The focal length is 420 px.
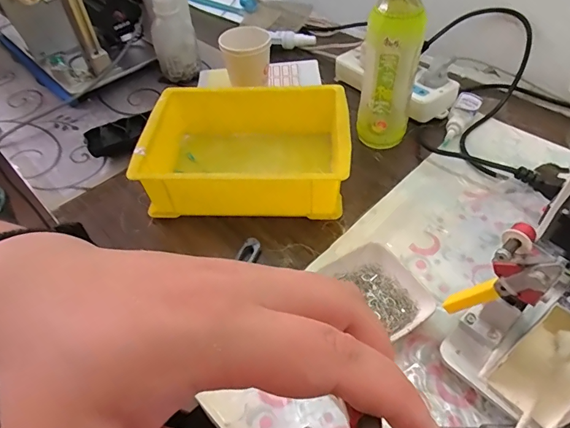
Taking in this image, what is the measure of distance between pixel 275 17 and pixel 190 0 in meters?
0.20

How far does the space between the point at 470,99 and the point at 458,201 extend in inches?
7.38

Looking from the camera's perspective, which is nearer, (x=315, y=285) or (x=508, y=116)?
(x=315, y=285)

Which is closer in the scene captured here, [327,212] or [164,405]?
[164,405]

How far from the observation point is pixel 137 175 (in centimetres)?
44.9

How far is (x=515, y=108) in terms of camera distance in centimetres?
60.4

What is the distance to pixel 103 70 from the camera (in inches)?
27.05

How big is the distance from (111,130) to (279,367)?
0.57 metres

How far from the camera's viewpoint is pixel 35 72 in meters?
0.74

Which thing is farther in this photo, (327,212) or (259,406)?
(327,212)

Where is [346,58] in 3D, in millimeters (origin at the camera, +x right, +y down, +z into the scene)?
(101, -254, 683)

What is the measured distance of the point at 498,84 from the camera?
0.64m

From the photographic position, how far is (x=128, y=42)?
2.422ft

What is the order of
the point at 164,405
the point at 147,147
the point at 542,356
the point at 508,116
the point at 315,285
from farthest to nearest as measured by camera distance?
the point at 508,116 > the point at 147,147 > the point at 542,356 > the point at 315,285 > the point at 164,405

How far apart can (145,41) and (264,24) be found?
22.8 centimetres

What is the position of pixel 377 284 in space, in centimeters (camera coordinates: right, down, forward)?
(9.2, 7.0, 42.0)

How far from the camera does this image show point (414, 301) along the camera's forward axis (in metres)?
0.40

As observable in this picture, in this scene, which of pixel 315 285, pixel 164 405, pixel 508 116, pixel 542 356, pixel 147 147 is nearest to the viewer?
pixel 164 405

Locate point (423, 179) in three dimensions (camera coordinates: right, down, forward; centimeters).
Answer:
(17.5, -4.3, 53.1)

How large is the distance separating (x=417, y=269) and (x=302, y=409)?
0.608 ft

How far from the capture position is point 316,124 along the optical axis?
578 millimetres

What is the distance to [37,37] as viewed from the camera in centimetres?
73.0

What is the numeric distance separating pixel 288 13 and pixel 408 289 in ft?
2.02
